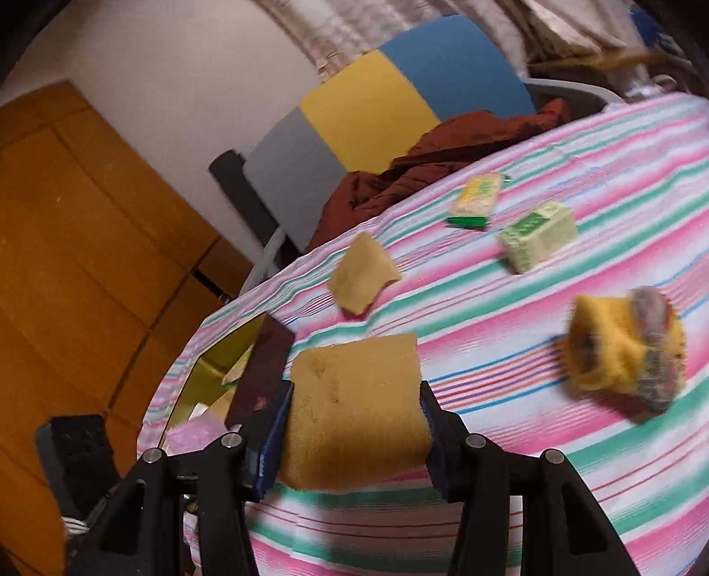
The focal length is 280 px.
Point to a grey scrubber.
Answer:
(625, 349)

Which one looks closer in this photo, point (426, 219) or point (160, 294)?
point (426, 219)

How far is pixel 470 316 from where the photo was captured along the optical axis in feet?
0.689

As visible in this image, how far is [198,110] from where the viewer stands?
3.377ft

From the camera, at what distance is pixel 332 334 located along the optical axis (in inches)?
12.40

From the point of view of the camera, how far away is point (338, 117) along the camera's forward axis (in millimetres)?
867

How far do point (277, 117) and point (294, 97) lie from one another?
0.128 meters

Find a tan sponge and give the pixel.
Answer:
(354,404)

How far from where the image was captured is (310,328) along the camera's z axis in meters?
0.354

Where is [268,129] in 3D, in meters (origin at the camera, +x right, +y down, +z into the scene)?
(-0.398, -0.760, 1.127)

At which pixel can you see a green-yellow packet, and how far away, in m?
(476, 198), 0.289 m

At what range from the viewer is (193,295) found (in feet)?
3.858

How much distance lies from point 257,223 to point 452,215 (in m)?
1.130

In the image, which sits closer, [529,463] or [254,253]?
[529,463]

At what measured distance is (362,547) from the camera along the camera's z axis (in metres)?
0.120

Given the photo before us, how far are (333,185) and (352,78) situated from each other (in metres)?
0.427

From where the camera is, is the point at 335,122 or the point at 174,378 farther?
the point at 335,122

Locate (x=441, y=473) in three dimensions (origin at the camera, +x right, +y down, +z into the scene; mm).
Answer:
(26, 54, 65)

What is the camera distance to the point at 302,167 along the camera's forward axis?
994 mm

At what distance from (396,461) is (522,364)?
0.388ft

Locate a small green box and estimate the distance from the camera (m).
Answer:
[537,234], 0.186 m
